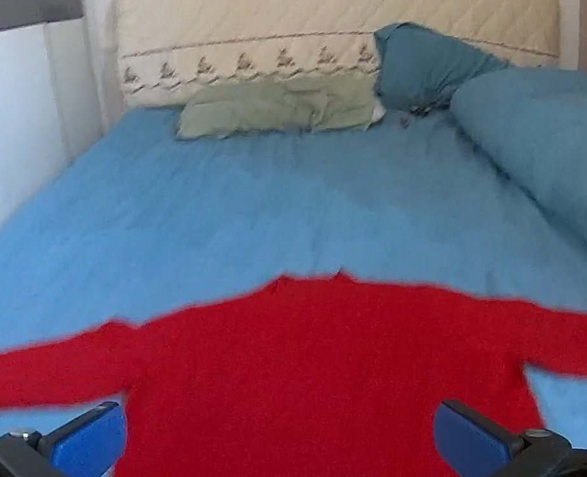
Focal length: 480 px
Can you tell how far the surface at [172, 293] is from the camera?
roughly 0.692 m

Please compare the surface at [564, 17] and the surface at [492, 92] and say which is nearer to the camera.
the surface at [492, 92]

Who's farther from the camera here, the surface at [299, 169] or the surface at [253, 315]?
the surface at [299, 169]

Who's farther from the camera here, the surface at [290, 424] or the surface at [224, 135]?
the surface at [224, 135]

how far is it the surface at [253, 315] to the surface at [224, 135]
roughly 0.926 m

